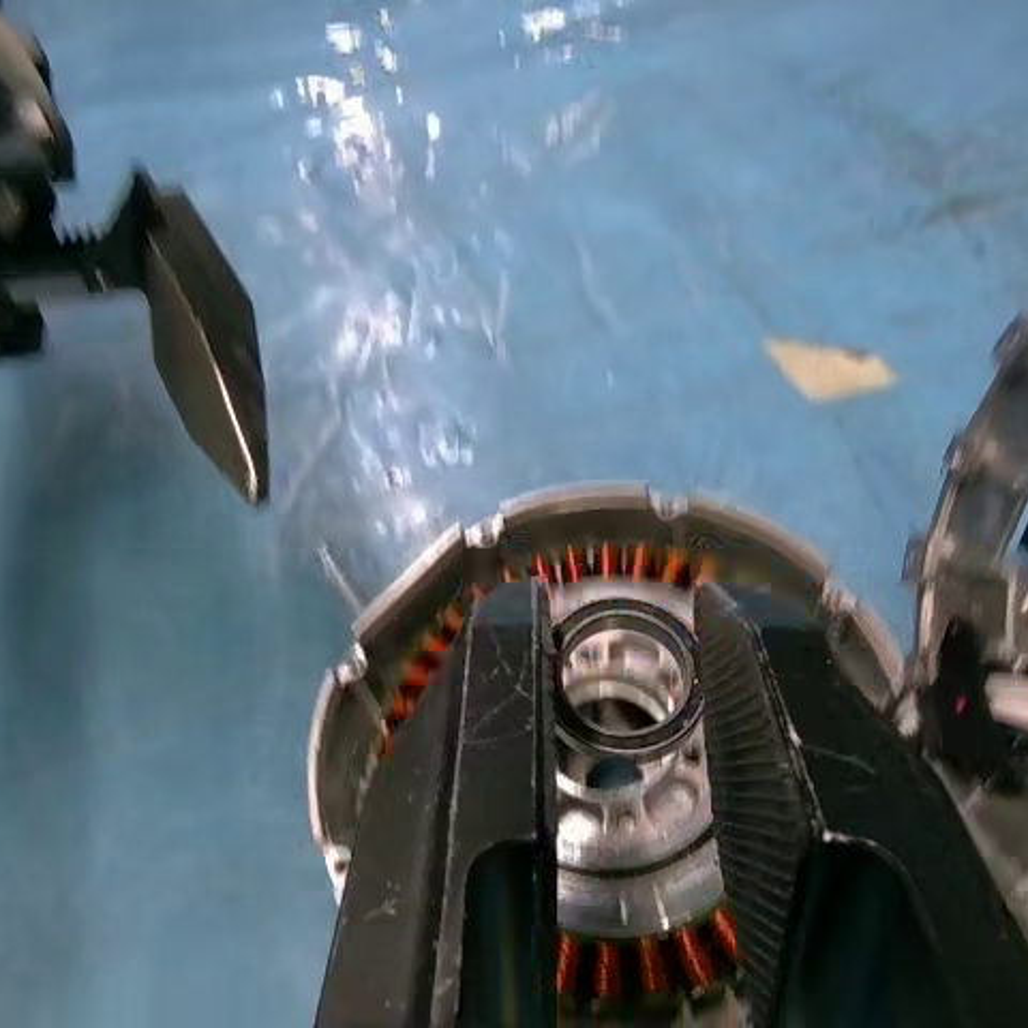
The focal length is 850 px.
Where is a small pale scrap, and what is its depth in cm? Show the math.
Location: (827, 373)
Opposite edges: (780, 367), (890, 385)
Apparent size = √((890 − 780)² + (385 − 367)²) = 111 px
Physical size ≈ 2.7 cm
Distance from the camera = focal length × physical size / apparent size = 850 × 2.7 / 111 = 20.7 cm
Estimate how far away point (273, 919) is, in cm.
14.9
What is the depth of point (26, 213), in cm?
15.3
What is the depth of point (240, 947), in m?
0.147
